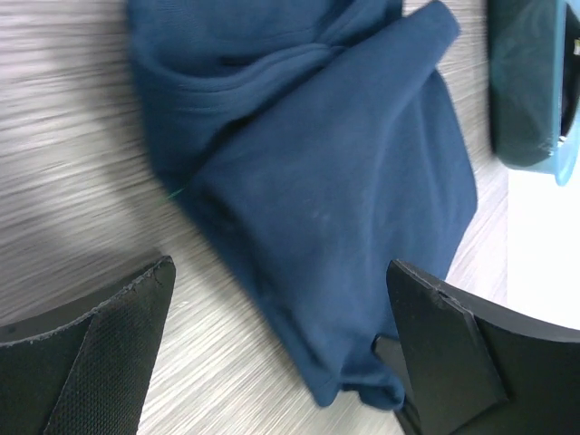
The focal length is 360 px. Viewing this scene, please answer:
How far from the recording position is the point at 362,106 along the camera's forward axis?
6.45 inches

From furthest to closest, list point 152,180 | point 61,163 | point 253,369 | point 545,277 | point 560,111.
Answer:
1. point 545,277
2. point 560,111
3. point 253,369
4. point 152,180
5. point 61,163

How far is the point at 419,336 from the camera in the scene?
11.4 cm

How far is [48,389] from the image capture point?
0.227 feet

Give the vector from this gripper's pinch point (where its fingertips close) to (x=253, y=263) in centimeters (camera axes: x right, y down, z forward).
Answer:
(-1.3, 0.1, 0.4)

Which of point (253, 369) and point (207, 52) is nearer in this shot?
point (207, 52)

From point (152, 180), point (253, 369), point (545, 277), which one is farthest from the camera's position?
point (545, 277)

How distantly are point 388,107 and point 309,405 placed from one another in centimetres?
19.0

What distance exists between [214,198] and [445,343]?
0.290 ft

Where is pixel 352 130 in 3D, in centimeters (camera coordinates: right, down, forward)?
(2.8, -4.0, 16.0)

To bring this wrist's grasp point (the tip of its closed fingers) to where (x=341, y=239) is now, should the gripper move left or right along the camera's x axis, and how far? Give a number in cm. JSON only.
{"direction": "right", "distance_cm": 2.7}

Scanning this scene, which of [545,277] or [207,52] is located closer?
[207,52]

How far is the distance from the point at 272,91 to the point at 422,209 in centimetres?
14.1

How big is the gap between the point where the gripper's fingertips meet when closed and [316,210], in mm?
26

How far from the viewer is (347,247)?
0.174 meters

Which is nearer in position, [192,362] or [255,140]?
[255,140]

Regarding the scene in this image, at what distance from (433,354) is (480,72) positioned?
42.5cm

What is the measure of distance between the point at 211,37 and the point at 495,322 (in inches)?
5.61

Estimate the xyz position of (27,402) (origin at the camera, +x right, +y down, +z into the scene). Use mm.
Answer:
(-48, 33, 64)

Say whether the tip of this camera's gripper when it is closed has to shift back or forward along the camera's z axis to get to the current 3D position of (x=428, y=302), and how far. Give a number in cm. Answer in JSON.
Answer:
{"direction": "back", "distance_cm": 4.3}

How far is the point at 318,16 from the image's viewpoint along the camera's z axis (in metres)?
0.193

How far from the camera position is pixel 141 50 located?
12.1 cm

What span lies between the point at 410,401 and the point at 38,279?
208mm

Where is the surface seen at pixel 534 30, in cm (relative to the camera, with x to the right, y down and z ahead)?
(26.1, -20.2, 37.7)

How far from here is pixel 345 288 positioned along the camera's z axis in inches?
7.14

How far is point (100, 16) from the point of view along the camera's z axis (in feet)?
0.406

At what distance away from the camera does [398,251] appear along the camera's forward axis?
8.89 inches
